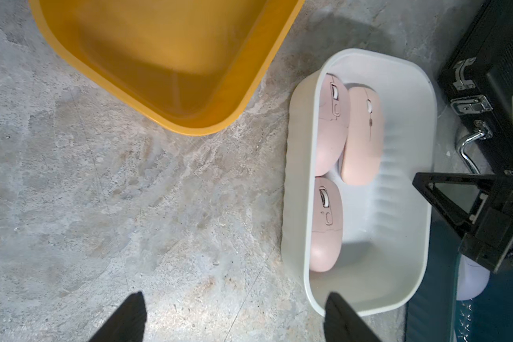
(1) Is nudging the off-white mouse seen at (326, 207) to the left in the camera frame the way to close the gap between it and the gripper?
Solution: Yes.
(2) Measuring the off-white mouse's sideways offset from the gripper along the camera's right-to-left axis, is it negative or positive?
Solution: Negative.
